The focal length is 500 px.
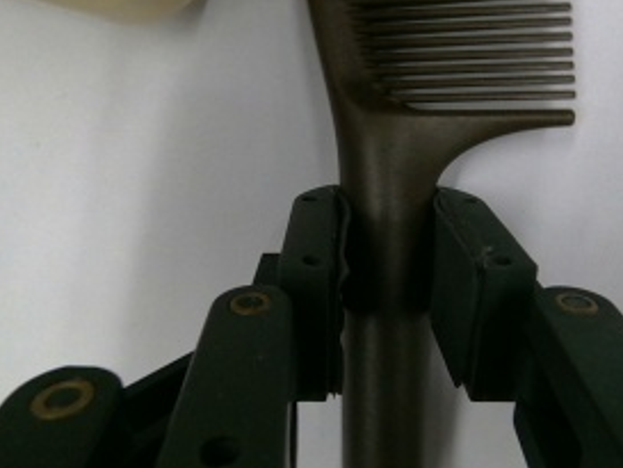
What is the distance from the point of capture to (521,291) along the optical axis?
7.0cm

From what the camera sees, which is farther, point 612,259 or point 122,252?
point 122,252

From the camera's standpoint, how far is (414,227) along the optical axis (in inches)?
3.46

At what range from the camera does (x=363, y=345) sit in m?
0.093

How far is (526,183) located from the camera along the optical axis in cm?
9.7

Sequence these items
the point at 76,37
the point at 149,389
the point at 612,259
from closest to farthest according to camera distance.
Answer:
the point at 149,389, the point at 612,259, the point at 76,37

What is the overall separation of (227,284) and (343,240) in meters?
0.044

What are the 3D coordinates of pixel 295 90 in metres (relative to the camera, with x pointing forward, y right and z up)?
(0.105, -0.003, 0.030)

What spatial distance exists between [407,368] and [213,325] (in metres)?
0.042

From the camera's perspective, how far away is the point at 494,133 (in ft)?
0.290

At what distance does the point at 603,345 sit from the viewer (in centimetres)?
5.9

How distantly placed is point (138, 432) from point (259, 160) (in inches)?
2.45

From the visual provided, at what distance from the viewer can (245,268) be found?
11.7 centimetres

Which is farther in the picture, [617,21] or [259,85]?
[259,85]

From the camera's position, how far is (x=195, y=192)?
4.57 inches

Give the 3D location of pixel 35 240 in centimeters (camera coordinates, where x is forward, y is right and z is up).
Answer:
(13.0, -6.9, -0.2)

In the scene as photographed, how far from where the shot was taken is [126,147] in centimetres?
11.8

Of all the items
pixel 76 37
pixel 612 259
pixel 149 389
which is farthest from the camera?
pixel 76 37

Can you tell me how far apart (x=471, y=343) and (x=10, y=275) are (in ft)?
0.389

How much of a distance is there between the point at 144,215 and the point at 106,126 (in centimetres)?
2.2

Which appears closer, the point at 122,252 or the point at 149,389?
the point at 149,389

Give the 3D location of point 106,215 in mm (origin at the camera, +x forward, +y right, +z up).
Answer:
(123, -49, 4)

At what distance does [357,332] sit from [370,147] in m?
0.035
